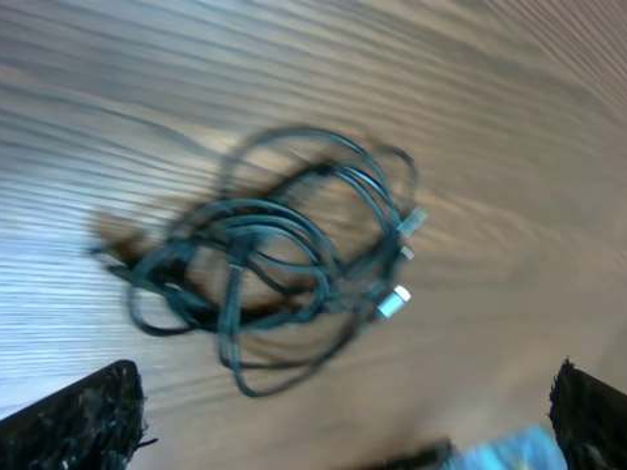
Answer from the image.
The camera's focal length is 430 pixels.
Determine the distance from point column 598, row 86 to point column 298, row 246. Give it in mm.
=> 289
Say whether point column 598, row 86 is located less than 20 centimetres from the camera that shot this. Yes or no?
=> no
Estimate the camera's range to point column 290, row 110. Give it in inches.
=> 9
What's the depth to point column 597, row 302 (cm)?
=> 62
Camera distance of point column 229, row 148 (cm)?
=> 22
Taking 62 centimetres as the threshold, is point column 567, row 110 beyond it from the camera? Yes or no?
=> no
